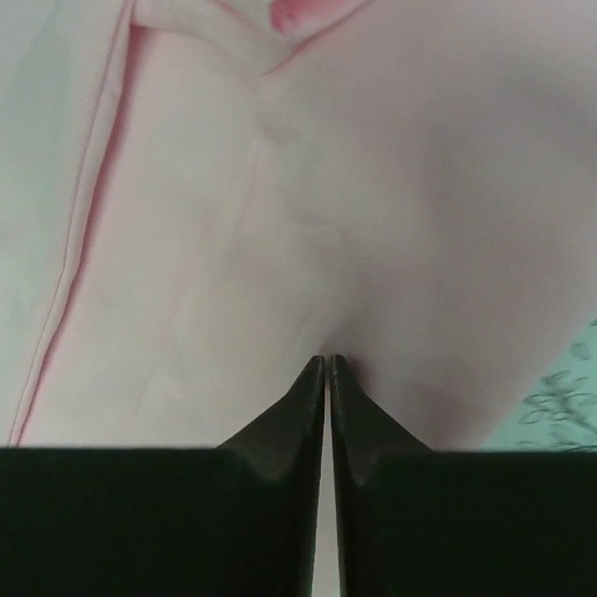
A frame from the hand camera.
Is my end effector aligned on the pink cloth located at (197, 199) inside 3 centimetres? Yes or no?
no

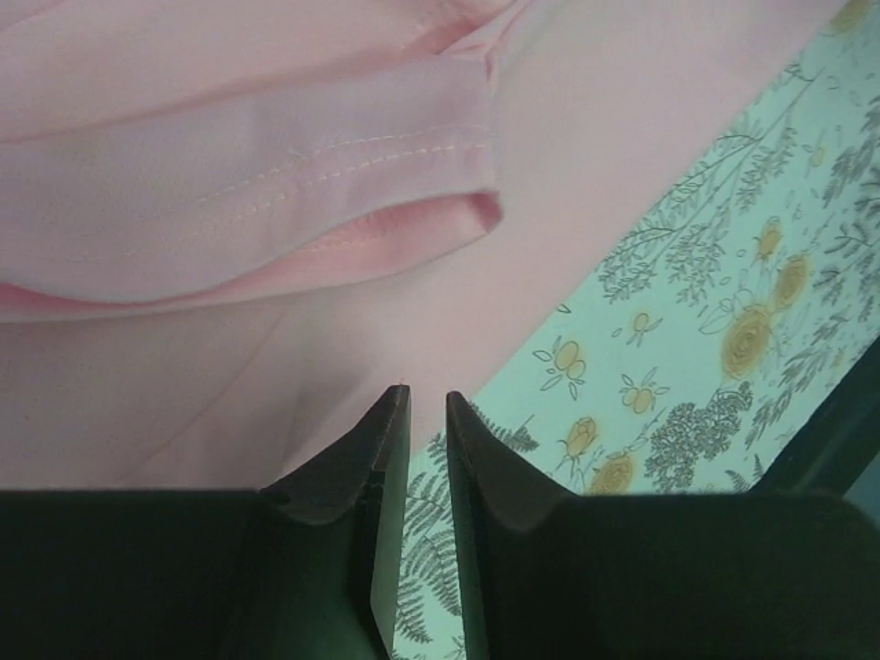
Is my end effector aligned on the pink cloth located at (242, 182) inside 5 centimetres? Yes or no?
no

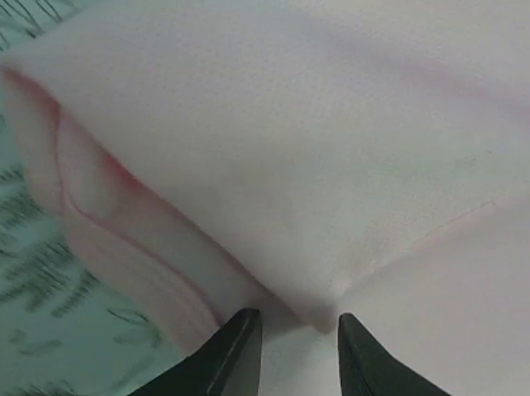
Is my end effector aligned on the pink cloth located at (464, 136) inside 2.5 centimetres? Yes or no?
no

